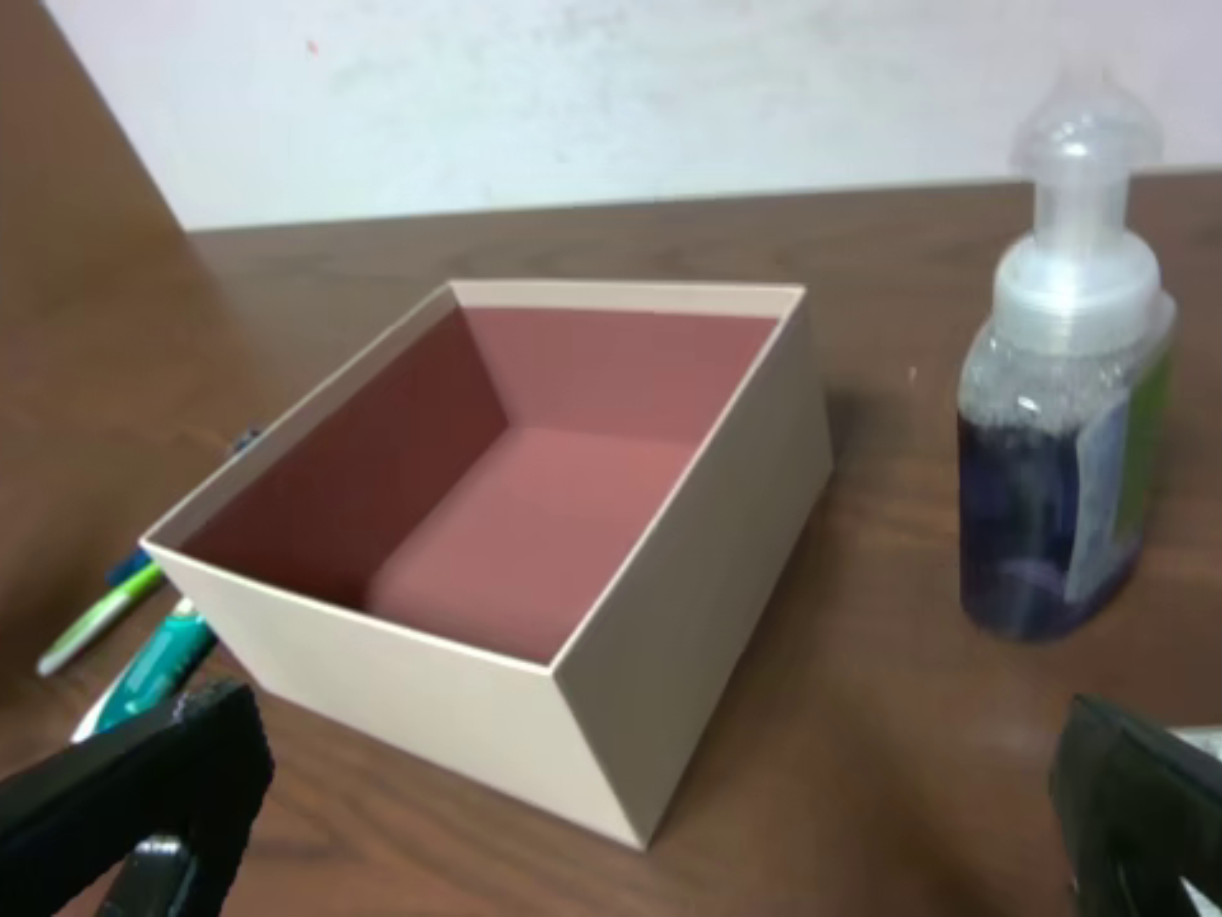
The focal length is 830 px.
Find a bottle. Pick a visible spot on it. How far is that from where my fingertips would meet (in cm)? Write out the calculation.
Where the fingertips would meet: at (645, 758), depth ≈ 9.5 cm
Bottle: at (1065, 378), depth ≈ 22.4 cm
Forward = object depth - fingertip depth = 22.4 - 9.5 = 12.9 cm
Right of the fingertips ≈ 11.4 cm
Down from the fingertips ≈ -5.6 cm
Total distance = √(forward² + right² + down²) = √(12.9² + 11.4² + (-5.6)²) = 18.1 cm
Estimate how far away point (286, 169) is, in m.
0.834
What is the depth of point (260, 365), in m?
0.616
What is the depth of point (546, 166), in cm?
70.4
